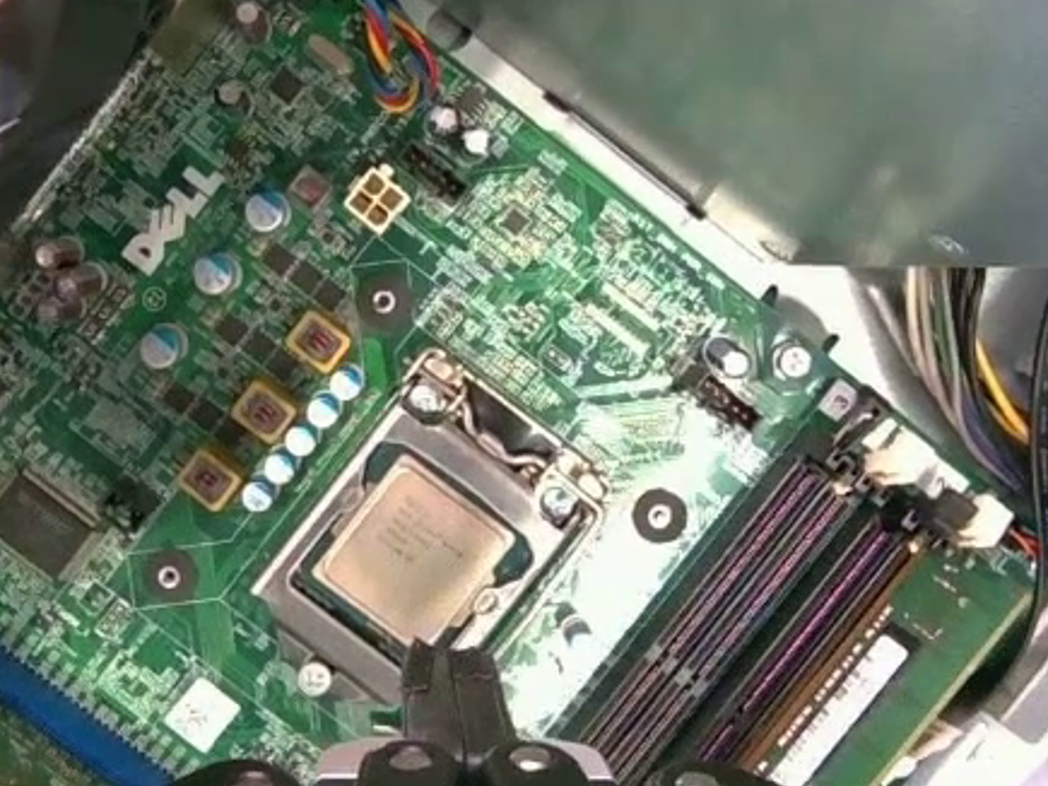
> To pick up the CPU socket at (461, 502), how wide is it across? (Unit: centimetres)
6.8 centimetres
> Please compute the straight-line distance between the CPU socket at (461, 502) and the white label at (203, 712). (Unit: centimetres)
7.3 centimetres
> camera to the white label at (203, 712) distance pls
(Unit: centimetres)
20.6 centimetres
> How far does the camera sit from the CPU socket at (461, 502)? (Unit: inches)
7.9 inches
